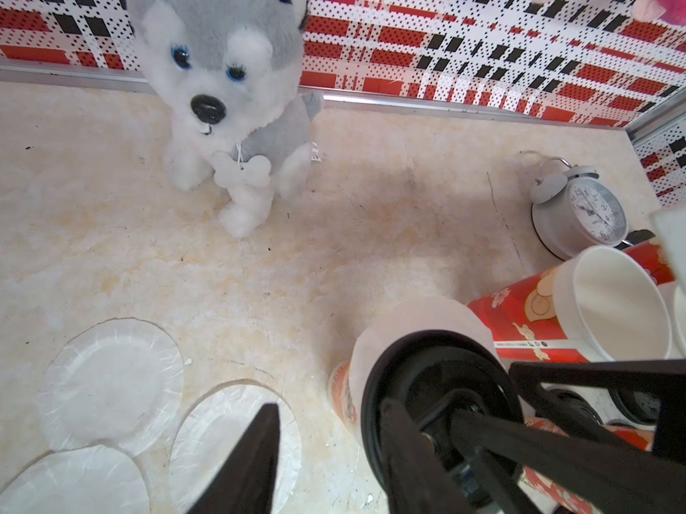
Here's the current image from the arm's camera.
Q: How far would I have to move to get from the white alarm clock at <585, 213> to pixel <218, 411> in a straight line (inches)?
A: 21 inches
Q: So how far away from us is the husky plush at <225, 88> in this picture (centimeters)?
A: 19 centimeters
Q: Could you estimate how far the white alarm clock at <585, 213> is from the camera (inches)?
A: 17 inches
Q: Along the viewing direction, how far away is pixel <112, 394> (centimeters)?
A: 26 centimeters
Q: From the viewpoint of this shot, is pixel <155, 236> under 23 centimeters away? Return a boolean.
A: false
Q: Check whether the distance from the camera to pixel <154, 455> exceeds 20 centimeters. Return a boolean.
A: true
